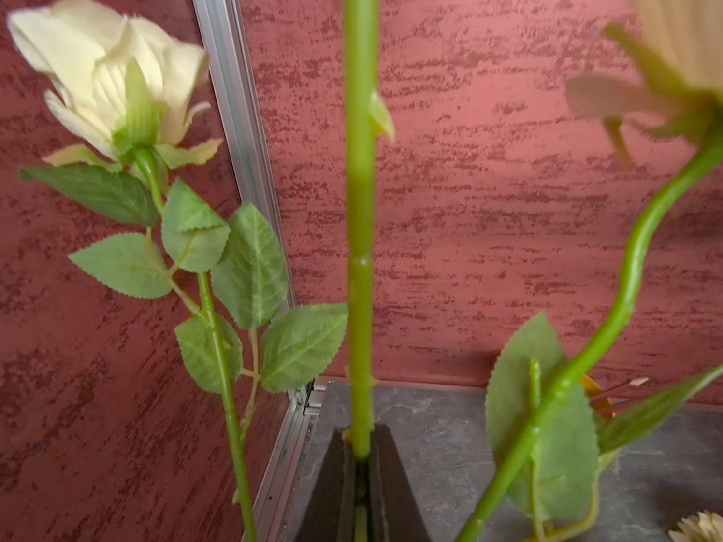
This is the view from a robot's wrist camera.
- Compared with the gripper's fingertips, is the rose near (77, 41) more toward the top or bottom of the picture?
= top
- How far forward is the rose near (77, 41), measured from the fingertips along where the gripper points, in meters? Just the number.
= 0.10
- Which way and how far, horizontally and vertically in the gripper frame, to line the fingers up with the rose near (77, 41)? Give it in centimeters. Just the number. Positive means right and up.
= (-12, 10)
